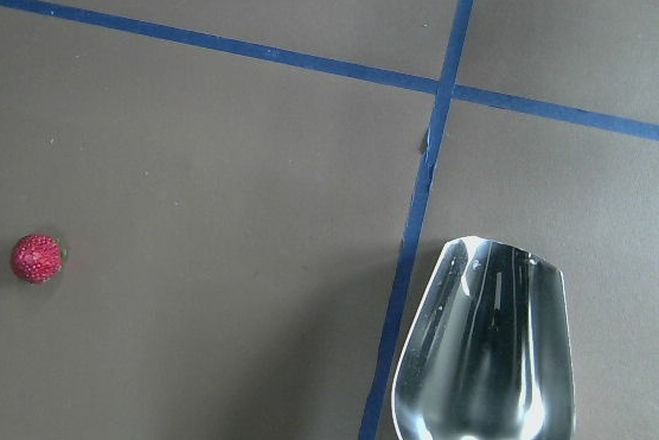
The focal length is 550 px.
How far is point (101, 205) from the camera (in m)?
0.377
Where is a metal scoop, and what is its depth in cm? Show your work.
Pixel: (484, 390)
Endpoints: (398, 364), (570, 364)
Apparent span = 570 - 398 = 172 px
True span ≈ 9.8 cm
Depth = focal length * true span / apparent span = 550 * 9.8 / 172 = 31.3 cm
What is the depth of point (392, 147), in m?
0.364
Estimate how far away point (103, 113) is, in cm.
38.7
